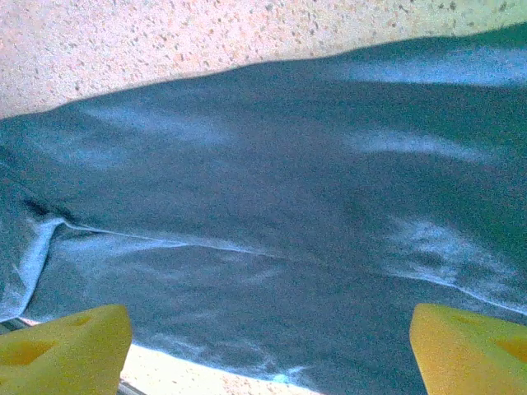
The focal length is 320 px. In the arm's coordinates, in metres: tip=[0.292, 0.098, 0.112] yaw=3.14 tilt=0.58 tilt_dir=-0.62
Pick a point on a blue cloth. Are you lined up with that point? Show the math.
Blue cloth: at (272, 189)
Spot straight below the gripper: (352, 239)
Gap right in the picture ≈ -0.050 m
Gap up in the picture ≈ 0.026 m
Picture right, in the arm's axes = (cos(yaw), sin(yaw)) = (cos(3.14), sin(3.14)) = (-1.000, 0.002)
Picture up, in the arm's axes = (-sin(yaw), cos(yaw)) = (-0.002, -1.000)
Move = gap right * picture right + gap up * picture up = -0.050 * (-1.000, 0.002) + 0.026 * (-0.002, -1.000) = (0.050, -0.026) m
Goal = tip + move = (0.292, 0.098) + (0.050, -0.026) = (0.342, 0.072) m
Distance to move = sqrt(0.050^2 + (-0.026)^2) = 0.056 m
Lined up (within 0.02 m)? 0.056 >= 0.02, so no
